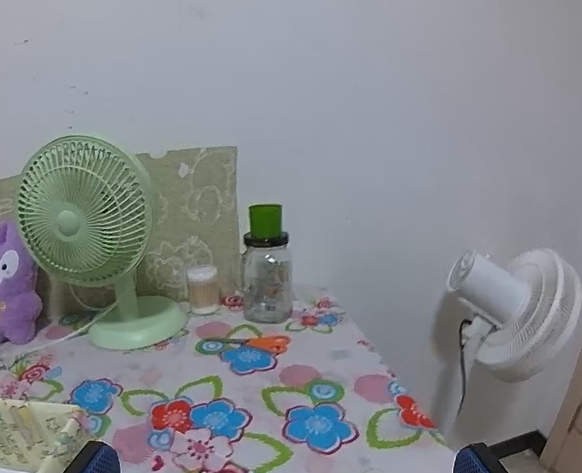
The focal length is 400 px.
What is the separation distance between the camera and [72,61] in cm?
60.3

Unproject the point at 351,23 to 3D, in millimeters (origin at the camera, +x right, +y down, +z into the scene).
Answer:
(114, -421, 696)

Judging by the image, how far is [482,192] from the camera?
2.761 feet

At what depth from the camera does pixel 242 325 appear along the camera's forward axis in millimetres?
633

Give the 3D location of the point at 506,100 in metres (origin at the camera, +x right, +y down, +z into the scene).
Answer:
(0.486, -0.340, 0.799)

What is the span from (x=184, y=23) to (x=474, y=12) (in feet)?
1.97

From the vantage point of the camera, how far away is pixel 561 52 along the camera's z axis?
2.603 ft

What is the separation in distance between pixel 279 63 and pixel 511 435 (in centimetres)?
131.1

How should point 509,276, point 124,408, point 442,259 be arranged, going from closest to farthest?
1. point 124,408
2. point 509,276
3. point 442,259

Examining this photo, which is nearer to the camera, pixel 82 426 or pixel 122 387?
pixel 82 426

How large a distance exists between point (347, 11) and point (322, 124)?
9.47 inches

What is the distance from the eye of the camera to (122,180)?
477mm

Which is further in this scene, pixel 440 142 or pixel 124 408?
pixel 440 142

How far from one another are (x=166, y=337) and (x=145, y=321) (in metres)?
0.05

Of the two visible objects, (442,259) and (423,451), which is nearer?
(423,451)

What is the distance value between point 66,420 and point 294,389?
0.28 metres

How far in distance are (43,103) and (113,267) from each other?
0.37 meters

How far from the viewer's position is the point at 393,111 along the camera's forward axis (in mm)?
757

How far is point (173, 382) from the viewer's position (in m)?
0.47

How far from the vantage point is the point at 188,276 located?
2.216 feet

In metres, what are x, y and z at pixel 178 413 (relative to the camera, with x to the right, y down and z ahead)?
(-0.131, 0.198, 0.413)

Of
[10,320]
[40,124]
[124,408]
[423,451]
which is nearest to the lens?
[423,451]

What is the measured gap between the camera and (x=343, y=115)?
0.74m
